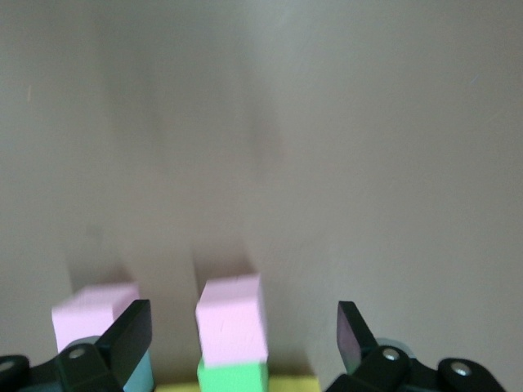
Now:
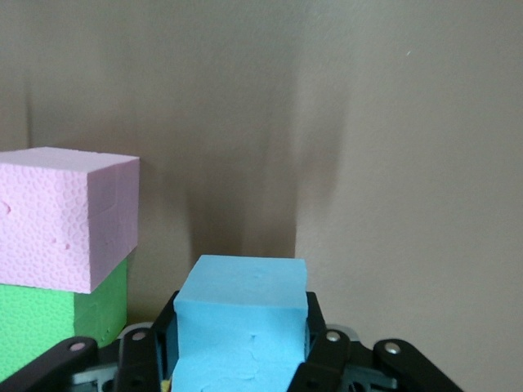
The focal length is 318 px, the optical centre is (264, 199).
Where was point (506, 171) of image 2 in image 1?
[468, 231]
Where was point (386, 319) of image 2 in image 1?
[427, 336]
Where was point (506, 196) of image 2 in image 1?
[473, 245]
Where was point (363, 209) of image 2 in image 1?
[392, 274]
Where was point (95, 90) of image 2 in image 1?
[229, 248]
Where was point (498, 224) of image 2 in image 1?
[475, 262]
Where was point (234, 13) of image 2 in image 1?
[294, 192]
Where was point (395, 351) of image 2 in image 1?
on the gripper
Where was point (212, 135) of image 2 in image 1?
[296, 256]
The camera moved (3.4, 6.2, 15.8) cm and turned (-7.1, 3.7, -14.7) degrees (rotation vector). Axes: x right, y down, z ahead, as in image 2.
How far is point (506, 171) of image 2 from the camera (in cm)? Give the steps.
Same point in image 1: (468, 231)
Lens distortion: small
Corrected for the turn = (468, 231) rotated by (7.1, -3.7, 14.7) degrees = (429, 237)
Disparity in x = 429 - 506 = -77 px
Pixels from centre = 429 - 264 = 165 px
Depth = (focal length · move right - pixels from centre · move ahead) / disparity = (318 · 3.4 - 165 · 15.8) / (-77) = (1081.2 - 2607) / (-77) = -1525.8 / (-77) = 19.8 cm
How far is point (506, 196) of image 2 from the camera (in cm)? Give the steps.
Same point in image 1: (473, 245)
Lens distortion: small
Corrected for the turn = (473, 245) rotated by (7.1, -3.7, 14.7) degrees = (429, 251)
Disparity in x = 429 - 506 = -77 px
Pixels from centre = 429 - 264 = 165 px
Depth = (focal length · move right - pixels from centre · move ahead) / disparity = (318 · 3.4 - 165 · 15.8) / (-77) = (1081.2 - 2607) / (-77) = -1525.8 / (-77) = 19.8 cm
